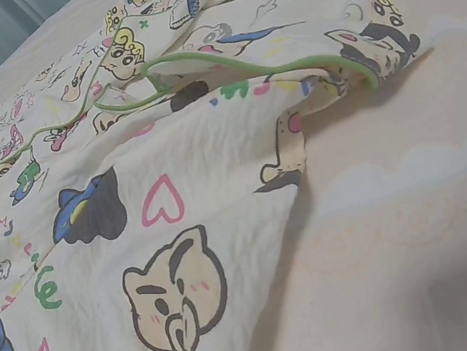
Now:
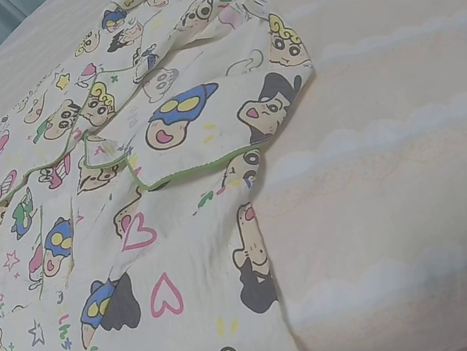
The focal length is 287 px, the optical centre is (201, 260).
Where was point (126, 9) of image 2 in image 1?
out of view
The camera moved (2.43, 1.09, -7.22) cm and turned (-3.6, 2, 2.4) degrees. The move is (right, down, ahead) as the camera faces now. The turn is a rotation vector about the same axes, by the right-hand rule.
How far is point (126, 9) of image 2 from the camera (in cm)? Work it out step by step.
Match in image 1: out of view, so can't triangulate
Depth by eye ≈ 31.2 cm
